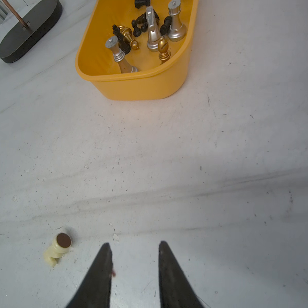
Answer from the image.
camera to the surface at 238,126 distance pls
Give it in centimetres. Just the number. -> 21.6
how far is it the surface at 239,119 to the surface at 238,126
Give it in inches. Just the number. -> 0.4
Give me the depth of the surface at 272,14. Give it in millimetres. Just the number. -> 257
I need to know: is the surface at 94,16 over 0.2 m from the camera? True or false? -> True
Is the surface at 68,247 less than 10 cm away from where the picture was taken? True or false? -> False
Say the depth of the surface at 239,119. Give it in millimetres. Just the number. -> 219
